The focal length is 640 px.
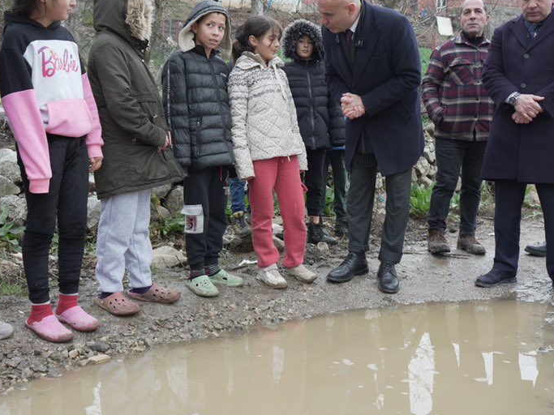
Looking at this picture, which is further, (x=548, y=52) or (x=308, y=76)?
(x=308, y=76)

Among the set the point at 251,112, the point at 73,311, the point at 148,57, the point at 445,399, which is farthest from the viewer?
the point at 148,57

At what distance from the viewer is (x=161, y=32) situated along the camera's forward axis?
29.8ft

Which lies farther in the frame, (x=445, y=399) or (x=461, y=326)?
(x=461, y=326)

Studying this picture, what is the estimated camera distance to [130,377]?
10.4 ft

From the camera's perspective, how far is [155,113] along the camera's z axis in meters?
3.90

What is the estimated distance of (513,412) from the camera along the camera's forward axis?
9.24 ft

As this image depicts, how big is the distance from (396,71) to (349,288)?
5.17 feet

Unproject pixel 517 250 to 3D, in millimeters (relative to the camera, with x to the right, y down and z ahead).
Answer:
(1821, 321, 4822)

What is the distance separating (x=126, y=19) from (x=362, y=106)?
1685 mm

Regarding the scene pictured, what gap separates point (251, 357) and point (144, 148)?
1.41 m

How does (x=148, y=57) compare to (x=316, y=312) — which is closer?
(x=316, y=312)

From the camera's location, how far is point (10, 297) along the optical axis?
4.05 m

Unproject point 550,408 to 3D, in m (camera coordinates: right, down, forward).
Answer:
(1.21, 0.89, 2.84)

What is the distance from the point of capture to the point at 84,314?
364cm

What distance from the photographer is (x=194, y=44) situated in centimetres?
425

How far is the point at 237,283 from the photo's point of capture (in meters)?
4.52

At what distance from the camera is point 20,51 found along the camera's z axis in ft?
10.6

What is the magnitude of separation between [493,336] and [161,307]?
204cm

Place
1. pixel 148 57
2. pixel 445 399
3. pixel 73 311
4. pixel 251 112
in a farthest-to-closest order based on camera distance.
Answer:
pixel 148 57
pixel 251 112
pixel 73 311
pixel 445 399

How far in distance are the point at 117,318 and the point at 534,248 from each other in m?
3.65

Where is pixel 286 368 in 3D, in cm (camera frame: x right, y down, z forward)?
(5, 83, 331)

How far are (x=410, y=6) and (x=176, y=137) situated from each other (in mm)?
9038
